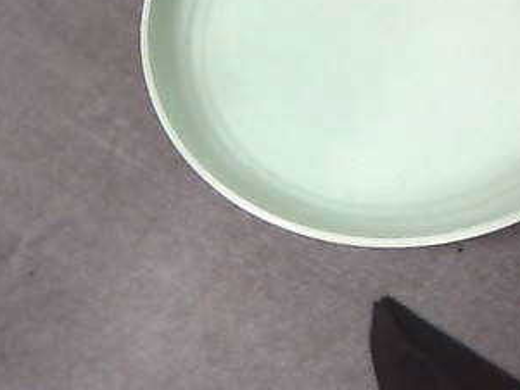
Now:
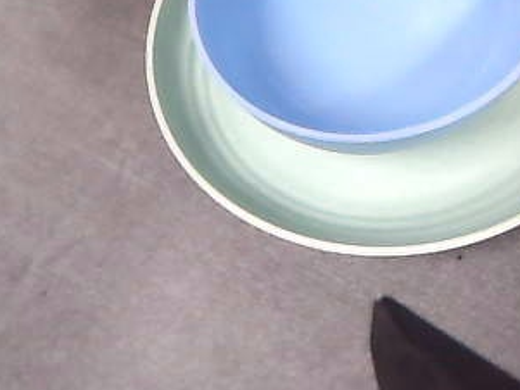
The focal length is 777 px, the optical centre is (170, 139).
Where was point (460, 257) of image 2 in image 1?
[460, 250]
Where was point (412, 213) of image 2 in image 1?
[412, 202]
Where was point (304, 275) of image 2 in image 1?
[299, 263]
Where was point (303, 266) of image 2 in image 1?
[297, 254]
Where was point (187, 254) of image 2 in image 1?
[179, 238]
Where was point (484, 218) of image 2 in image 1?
[487, 210]
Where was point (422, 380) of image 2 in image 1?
on the gripper
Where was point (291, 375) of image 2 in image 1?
[282, 366]
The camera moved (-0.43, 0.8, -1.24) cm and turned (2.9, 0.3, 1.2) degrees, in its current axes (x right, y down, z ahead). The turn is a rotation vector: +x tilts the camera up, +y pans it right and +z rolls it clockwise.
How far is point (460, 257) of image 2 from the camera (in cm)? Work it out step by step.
Same point in image 1: (460, 250)
Lens distortion: small
With the camera's turn undone = (460, 250) rotated by (-2.9, -0.3, -1.2) degrees = (460, 284)
Disparity in y = 284 − 257 = 27 px
Pixels from centre = 284 − 139 = 145 px
Depth = (focal length × move down − pixels from centre × move ahead) ÷ disparity = (777 × 0.8 − 145 × (-1.24)) ÷ 27 = (621.6 − (-179.8)) ÷ 27 = 801.4 ÷ 27 = 29.7 cm
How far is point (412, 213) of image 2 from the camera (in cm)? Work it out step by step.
Same point in image 1: (412, 202)
Lens distortion: small
With the camera's turn undone = (412, 202) rotated by (-2.9, -0.3, -1.2) degrees = (410, 237)
Disparity in y = 237 − 213 = 24 px
Pixels from centre = 237 − 139 = 98 px
Depth = (focal length × move down − pixels from centre × move ahead) ÷ disparity = (777 × 0.8 − 98 × (-1.24)) ÷ 24 = (621.6 − (-121.52)) ÷ 24 = 743.12 ÷ 24 = 31.0 cm
